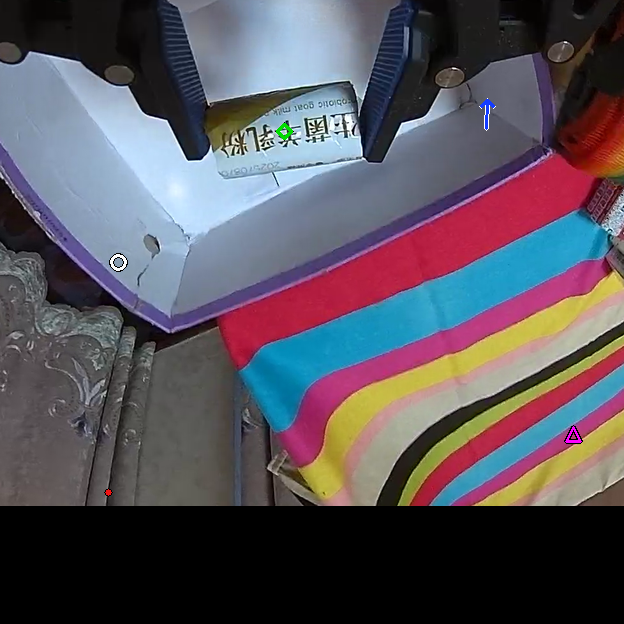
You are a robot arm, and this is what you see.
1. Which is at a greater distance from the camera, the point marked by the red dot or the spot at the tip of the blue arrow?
The point marked by the red dot
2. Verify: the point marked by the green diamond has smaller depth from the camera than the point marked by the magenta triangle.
Yes
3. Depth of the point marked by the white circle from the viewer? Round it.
25 centimetres
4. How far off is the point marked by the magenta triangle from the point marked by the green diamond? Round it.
67 centimetres
